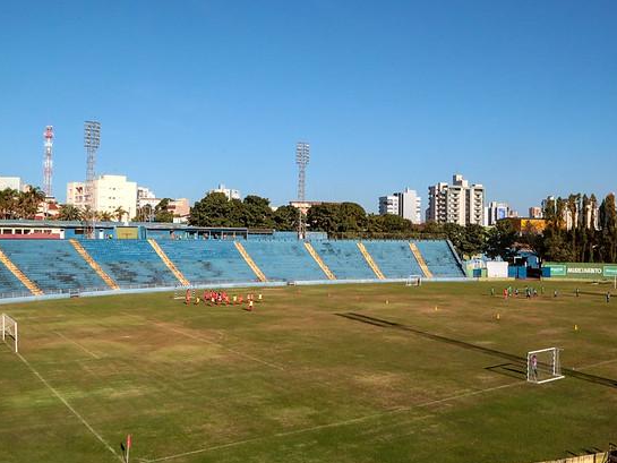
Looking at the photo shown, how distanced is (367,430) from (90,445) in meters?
10.4

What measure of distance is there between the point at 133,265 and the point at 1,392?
52660 mm

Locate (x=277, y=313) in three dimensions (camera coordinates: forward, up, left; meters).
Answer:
(57.07, -7.82, 2.85)

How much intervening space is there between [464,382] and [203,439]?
1459cm

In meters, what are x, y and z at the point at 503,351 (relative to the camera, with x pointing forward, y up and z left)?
(38.66, -8.04, -13.02)

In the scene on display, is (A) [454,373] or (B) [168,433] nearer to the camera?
(B) [168,433]

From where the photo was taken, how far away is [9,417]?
25771 mm

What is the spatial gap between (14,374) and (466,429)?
79.0 feet

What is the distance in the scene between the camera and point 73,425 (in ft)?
81.1

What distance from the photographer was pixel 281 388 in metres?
29.7

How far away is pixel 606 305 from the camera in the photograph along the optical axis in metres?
63.6

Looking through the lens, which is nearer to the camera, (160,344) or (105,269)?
(160,344)

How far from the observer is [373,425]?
79.4ft

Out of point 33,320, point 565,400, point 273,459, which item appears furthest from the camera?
point 33,320

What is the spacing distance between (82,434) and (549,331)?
3625cm

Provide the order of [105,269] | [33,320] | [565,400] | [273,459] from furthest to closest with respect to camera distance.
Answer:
[105,269]
[33,320]
[565,400]
[273,459]

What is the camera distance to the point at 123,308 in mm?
59717

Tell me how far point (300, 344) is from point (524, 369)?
49.4 feet

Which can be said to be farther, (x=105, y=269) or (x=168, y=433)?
(x=105, y=269)

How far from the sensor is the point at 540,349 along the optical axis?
39.4m

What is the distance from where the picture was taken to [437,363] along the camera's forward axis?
35032mm

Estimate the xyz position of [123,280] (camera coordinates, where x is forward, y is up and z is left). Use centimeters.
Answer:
(7695, -617, 2321)

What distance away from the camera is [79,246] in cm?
8191
